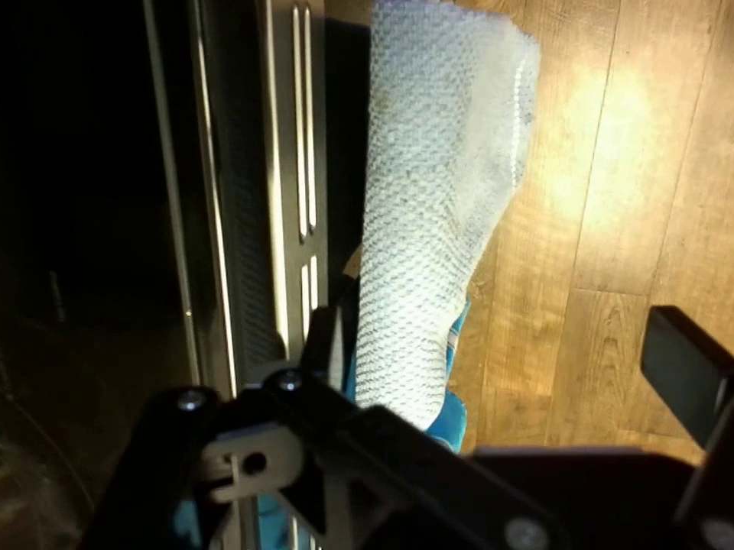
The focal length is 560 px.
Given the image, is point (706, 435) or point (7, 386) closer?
point (706, 435)

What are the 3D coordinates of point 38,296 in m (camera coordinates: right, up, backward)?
(-0.136, -0.009, -0.238)

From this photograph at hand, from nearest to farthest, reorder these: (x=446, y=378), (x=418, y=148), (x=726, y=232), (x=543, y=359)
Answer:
(x=418, y=148)
(x=446, y=378)
(x=726, y=232)
(x=543, y=359)

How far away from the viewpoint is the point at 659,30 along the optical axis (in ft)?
3.00

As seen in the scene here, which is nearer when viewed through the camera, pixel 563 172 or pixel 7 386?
pixel 7 386

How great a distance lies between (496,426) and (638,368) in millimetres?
339

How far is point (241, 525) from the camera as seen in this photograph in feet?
0.88

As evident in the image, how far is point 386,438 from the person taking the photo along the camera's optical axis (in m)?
0.09

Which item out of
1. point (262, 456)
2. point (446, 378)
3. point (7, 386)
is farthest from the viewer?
point (446, 378)

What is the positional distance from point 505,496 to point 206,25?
170 mm

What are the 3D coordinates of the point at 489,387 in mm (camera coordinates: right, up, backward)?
(278, -256, -1259)

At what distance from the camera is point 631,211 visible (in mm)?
1036

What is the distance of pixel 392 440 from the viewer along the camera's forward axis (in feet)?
0.29

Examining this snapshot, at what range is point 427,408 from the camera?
0.988 ft

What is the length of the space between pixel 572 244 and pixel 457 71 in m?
0.93

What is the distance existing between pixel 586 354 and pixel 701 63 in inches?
23.22

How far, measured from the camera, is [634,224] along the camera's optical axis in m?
1.04

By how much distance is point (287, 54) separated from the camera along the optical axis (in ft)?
0.79

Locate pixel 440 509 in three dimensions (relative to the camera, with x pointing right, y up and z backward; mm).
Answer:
(10, -31, -73)

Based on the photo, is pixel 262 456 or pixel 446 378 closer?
pixel 262 456

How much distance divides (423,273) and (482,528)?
195mm

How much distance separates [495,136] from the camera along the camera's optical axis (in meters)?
0.38

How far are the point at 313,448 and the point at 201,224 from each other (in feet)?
0.42
